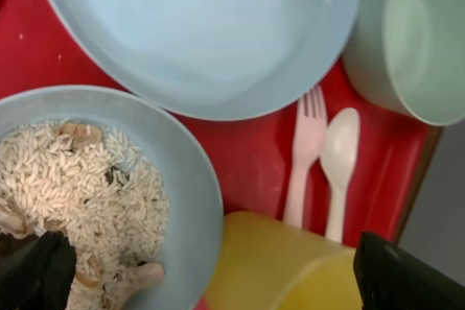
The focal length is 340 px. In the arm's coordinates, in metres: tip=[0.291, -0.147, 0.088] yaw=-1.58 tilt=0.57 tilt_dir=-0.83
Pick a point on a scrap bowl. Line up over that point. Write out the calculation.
Scrap bowl: at (181, 164)
Going straight down, the gripper lands at: (138, 180)
Error right in the picture ≈ 0.019 m
Error up in the picture ≈ 0.010 m
Picture right, in the arm's axes = (cos(yaw), sin(yaw)) = (cos(-1.58), sin(-1.58)) = (-0.009, -1.000)
Picture up, in the arm's axes = (-sin(yaw), cos(yaw)) = (1.000, -0.009)
Move = error right × picture right + error up × picture up = 0.019 × (-0.009, -1.000) + 0.010 × (1.000, -0.009) = (0.010, -0.019) m
Goal = tip + move = (0.291, -0.147) + (0.010, -0.019) = (0.301, -0.166) m
Distance to move = √(0.010² + (-0.019)²) = 0.021 m
Lined up to begin with (within 0.02 m)? 0.021 ≥ 0.02, so no
